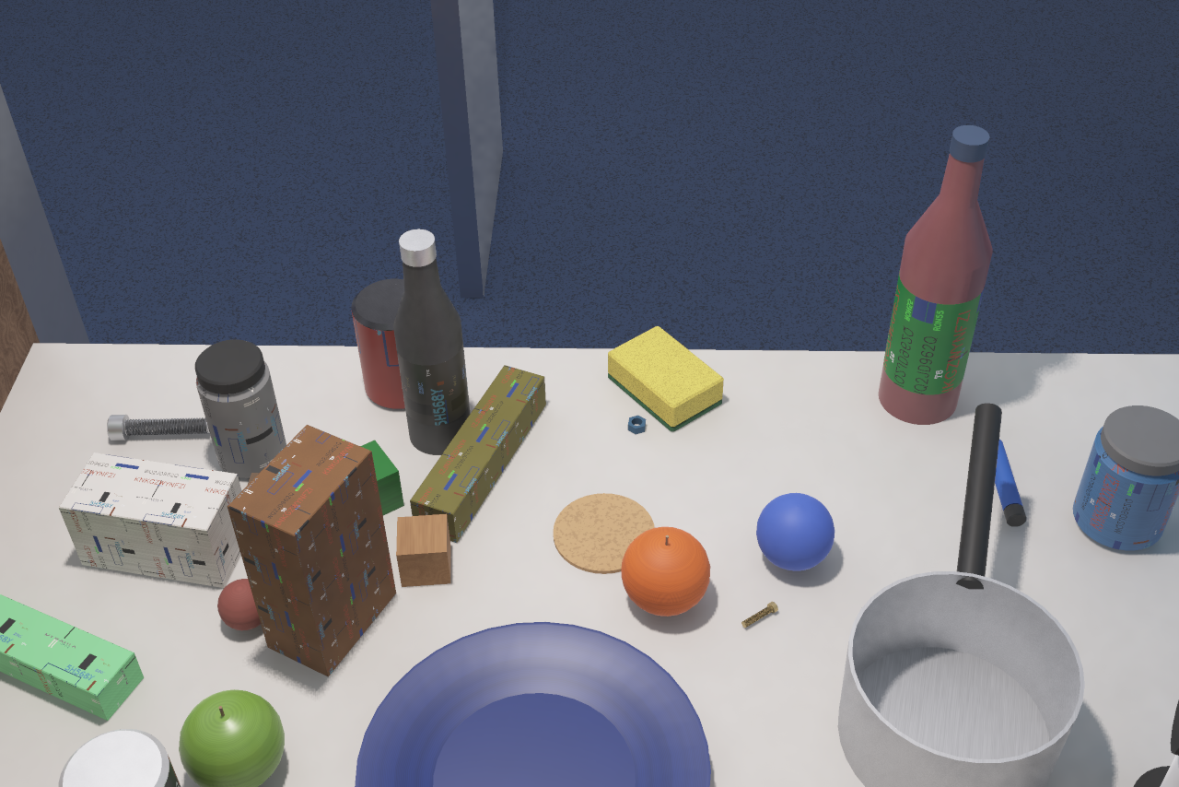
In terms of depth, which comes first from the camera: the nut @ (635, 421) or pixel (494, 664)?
pixel (494, 664)
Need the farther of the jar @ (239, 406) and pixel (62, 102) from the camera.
pixel (62, 102)
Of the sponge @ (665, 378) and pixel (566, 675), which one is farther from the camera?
sponge @ (665, 378)
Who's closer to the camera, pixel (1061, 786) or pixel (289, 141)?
pixel (1061, 786)
